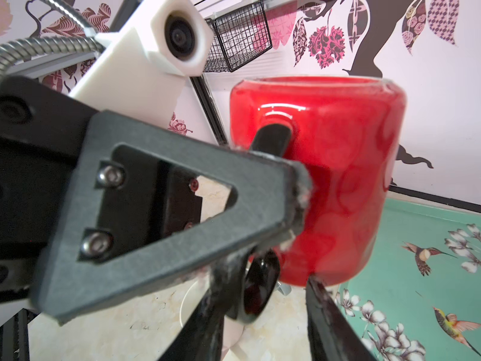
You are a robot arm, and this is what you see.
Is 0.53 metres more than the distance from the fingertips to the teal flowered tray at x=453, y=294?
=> yes
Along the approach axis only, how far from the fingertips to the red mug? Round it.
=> 0.01 metres
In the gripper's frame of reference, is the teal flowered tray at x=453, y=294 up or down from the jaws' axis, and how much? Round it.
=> down by 0.21 metres
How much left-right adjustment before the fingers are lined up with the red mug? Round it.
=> right by 0.03 metres
